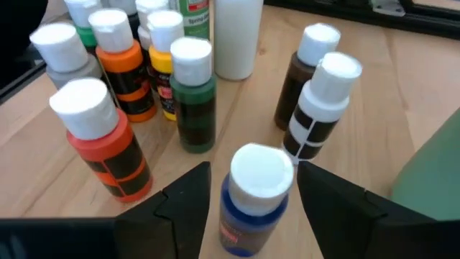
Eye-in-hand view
<question>So, is the orange bottle at x=101, y=137 currently left of my fingers?</question>
<answer>Yes.</answer>
<question>From the camera's point of view, does the orange bottle at x=101, y=137 need to move closer or farther to get to the larger white bottle at x=237, y=13?</question>
<answer>farther</answer>
<question>quick one: does the larger white bottle at x=237, y=13 move right or left to get to the orange bottle at x=101, y=137?</question>
<answer>left</answer>
